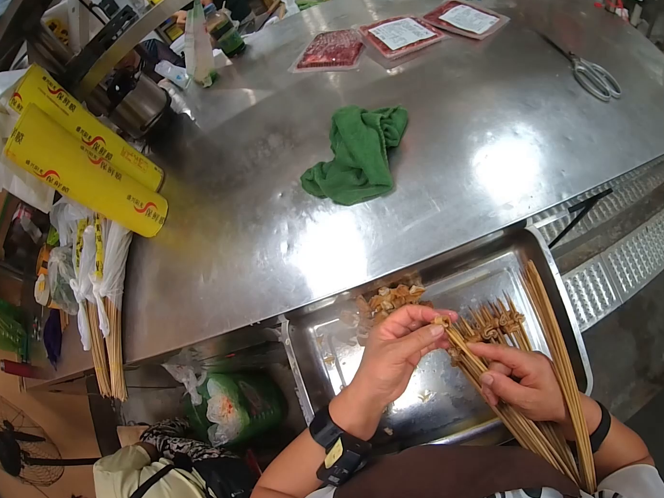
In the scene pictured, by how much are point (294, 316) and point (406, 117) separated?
1.092ft

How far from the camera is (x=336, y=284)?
0.354 m

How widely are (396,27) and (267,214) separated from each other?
46.0 cm

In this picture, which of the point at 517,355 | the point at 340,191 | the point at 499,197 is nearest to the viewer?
the point at 517,355

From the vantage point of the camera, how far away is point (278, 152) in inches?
18.08

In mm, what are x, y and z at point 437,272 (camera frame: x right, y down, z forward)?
(151, 34, 406)

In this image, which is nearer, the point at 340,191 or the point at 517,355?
the point at 517,355

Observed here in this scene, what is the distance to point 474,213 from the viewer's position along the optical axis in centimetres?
32.3

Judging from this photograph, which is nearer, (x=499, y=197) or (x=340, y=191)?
(x=499, y=197)

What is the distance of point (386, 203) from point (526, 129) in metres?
0.235

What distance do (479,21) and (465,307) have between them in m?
0.577

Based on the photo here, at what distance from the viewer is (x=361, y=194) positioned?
374 millimetres

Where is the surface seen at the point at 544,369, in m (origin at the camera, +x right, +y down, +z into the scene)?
(0.196, 0.118, 0.209)

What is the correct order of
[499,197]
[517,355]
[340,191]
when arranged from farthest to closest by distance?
[340,191] > [499,197] > [517,355]

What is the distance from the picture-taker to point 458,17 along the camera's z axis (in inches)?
17.26

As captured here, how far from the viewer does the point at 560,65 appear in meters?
0.343

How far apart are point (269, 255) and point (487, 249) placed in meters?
0.309

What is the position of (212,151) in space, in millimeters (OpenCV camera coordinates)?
(-243, -190, 531)

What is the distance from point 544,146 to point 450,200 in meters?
0.169

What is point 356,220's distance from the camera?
1.224 ft

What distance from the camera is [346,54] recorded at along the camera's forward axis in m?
0.491

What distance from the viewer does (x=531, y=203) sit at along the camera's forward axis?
0.300m
